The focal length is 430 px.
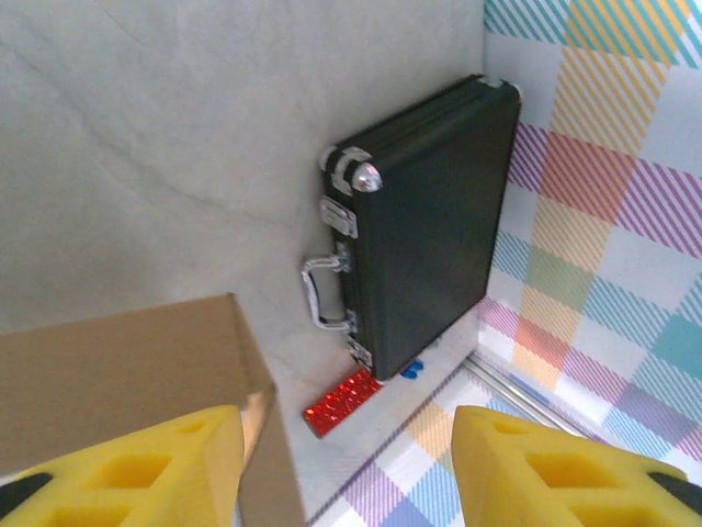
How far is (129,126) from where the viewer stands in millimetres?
251

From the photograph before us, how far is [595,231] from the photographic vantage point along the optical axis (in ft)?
1.579

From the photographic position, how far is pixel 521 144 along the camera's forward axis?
0.481m

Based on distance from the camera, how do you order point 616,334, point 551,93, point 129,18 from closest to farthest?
point 129,18, point 551,93, point 616,334

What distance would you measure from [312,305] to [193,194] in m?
0.182

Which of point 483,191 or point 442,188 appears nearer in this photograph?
point 442,188

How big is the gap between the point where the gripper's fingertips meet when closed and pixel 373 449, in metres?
0.767

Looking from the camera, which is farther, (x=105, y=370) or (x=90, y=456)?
(x=105, y=370)

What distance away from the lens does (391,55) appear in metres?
0.356

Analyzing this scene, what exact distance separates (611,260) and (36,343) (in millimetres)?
537

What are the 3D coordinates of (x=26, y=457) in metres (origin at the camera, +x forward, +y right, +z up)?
(0.126, -0.094, -0.057)

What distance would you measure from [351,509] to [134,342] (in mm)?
808

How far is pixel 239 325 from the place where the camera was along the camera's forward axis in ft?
0.508

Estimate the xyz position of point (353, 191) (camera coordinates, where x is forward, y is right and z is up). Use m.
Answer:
(0.332, 0.007, 0.056)

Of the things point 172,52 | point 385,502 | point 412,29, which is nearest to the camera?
point 172,52

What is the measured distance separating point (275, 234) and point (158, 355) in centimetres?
23.2

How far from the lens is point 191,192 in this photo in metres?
0.298

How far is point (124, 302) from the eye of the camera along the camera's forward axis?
0.306 meters

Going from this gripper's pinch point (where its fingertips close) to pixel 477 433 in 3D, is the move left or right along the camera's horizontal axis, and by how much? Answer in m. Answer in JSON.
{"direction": "right", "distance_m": 0.023}

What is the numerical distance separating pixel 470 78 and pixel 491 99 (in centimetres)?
5.2

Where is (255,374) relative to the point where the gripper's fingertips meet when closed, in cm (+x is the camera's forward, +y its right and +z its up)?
(5.4, -3.1, -0.2)

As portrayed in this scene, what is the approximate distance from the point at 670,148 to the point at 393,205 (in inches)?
9.72

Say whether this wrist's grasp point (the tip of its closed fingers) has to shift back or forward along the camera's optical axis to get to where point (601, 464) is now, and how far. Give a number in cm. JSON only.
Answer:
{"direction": "back", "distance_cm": 2.7}

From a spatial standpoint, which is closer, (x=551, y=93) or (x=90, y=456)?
(x=90, y=456)

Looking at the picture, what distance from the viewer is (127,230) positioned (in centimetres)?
28.1

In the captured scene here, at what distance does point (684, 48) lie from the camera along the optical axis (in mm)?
316

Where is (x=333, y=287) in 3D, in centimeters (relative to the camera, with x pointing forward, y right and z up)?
(46.0, -1.1, -2.4)
